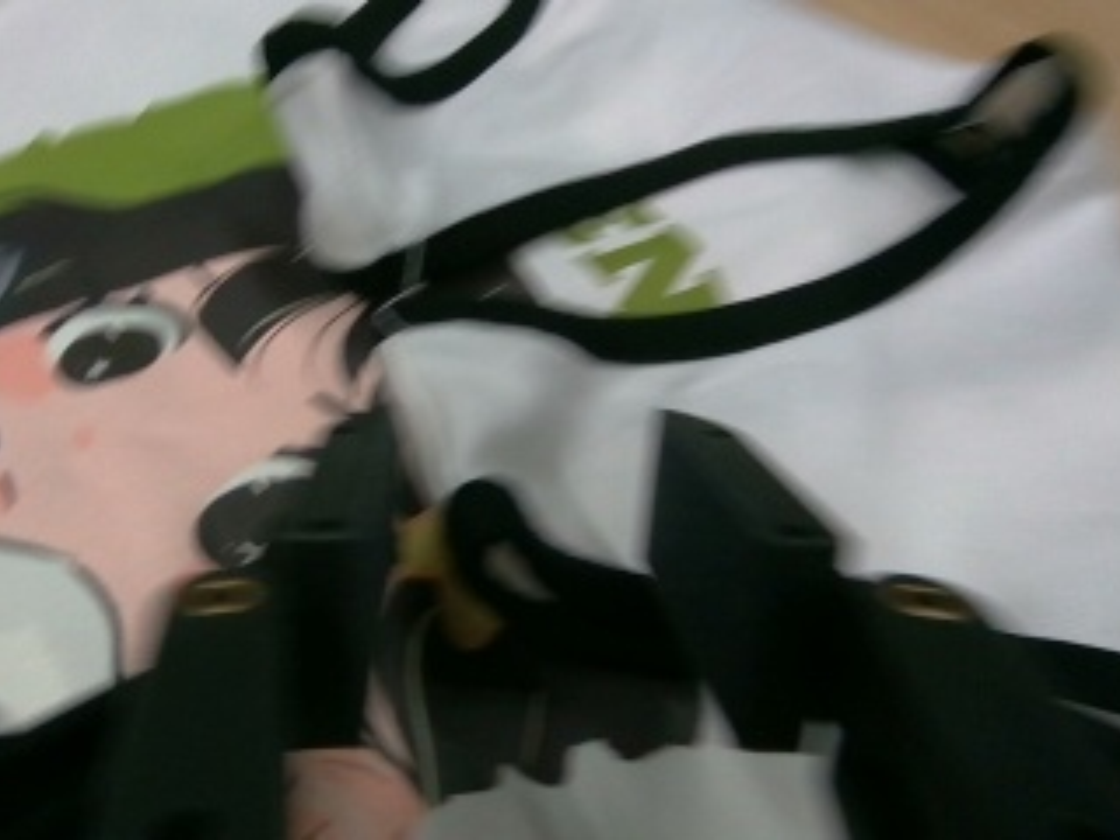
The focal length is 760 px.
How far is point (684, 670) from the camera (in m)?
0.11
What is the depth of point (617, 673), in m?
0.11
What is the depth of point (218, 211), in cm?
15.6
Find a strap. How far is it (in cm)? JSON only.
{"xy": [988, 166], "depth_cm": 15.0}
